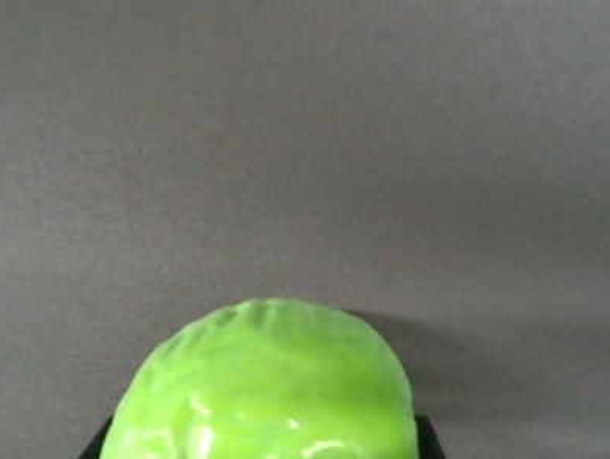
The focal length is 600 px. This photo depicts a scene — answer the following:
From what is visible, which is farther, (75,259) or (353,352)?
(75,259)

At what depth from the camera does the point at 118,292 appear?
18.2cm

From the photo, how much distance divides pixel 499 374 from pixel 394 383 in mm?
70

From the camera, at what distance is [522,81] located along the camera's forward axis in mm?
181

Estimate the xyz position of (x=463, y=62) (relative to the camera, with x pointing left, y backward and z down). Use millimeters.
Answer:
(-48, -182, -50)

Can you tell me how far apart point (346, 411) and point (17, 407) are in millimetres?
123

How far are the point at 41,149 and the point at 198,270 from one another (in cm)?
6.2

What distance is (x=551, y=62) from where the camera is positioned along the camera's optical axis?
18.1 cm

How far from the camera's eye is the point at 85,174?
183 millimetres

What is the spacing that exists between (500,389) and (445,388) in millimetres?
16

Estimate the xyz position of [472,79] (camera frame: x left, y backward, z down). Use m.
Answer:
(-0.050, -0.181, -0.045)

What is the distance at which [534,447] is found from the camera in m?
0.177

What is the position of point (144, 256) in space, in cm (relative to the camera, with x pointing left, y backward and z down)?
(4.9, -18.2, 0.8)

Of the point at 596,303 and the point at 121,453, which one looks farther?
the point at 596,303

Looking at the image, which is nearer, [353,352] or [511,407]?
[353,352]

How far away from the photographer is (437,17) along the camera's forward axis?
0.182 m

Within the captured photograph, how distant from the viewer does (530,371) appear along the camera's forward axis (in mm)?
178

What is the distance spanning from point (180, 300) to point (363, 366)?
8.1 cm

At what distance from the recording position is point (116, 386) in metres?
0.181

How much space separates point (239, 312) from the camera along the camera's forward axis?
13.0 centimetres

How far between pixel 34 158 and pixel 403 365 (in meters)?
0.129
